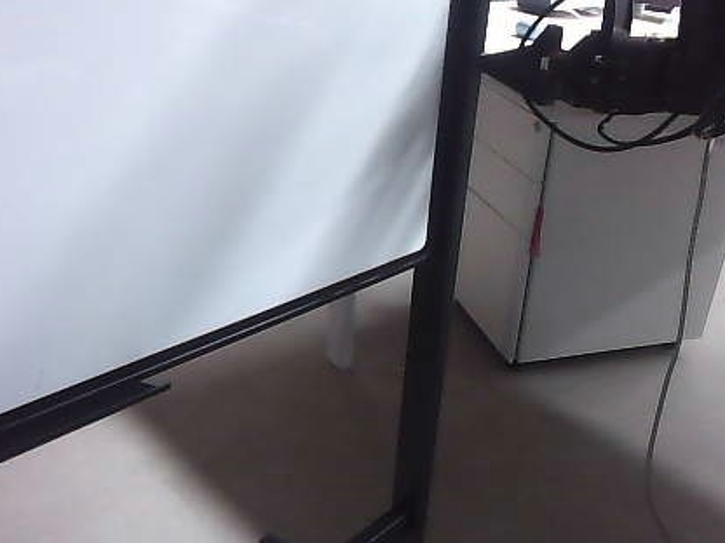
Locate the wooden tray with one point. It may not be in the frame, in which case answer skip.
skip
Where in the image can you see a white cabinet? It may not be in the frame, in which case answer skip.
(598,235)
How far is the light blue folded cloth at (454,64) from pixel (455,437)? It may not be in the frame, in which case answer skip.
skip
